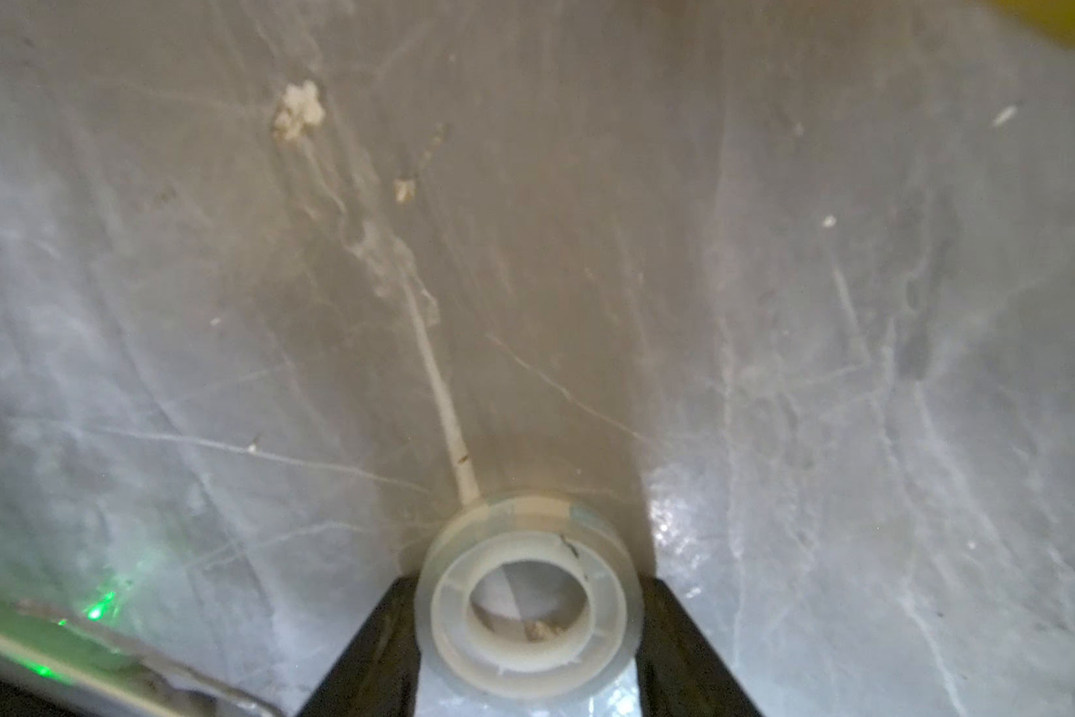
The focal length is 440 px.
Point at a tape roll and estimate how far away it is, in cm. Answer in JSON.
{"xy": [519, 528], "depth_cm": 8.8}
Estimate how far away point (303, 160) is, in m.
0.074
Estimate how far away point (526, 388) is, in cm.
8.5
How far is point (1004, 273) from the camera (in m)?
0.078
